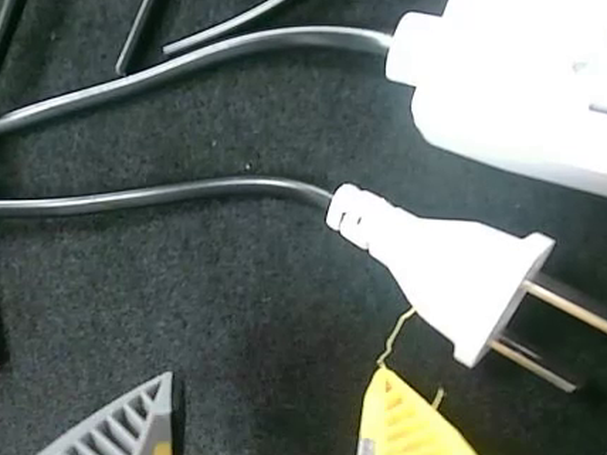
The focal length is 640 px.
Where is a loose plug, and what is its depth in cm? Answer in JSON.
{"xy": [451, 262], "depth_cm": 11.1}
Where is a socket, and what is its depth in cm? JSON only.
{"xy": [545, 68], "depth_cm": 10.3}
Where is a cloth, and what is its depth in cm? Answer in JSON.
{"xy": [199, 288], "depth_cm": 14.2}
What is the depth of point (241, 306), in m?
0.138
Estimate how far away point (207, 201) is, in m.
0.142
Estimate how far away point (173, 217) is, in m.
0.144
